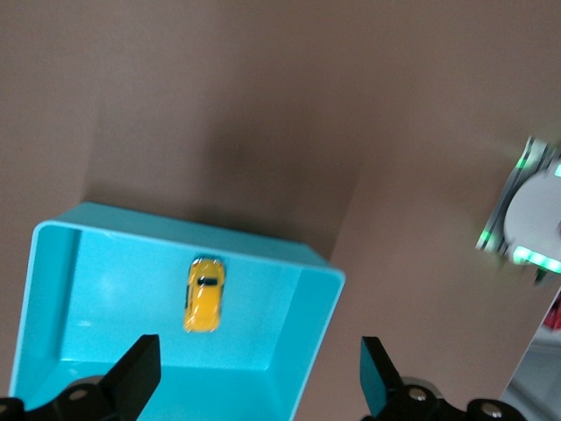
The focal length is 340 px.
Depth to the bin at pixel [312, 298], please.
A: 46 centimetres
B: 82 centimetres
C: 14 centimetres
D: 25 centimetres
A
Work out whether the surface at [486, 94] or the surface at [538, 308] is the more distant one.
A: the surface at [538, 308]
B: the surface at [486, 94]
A
The surface at [140, 109] is how far from the bin at pixel [312, 298]?
A: 57 centimetres
B: 31 centimetres
B
Need depth of the surface at [349, 346] from the camera.
A: 32 centimetres
B: 101 centimetres
C: 180 centimetres
D: 57 centimetres
D
For the log: distance between the surface at [166, 338] and the surface at [538, 308]?
A: 71 centimetres
B: 157 centimetres
A
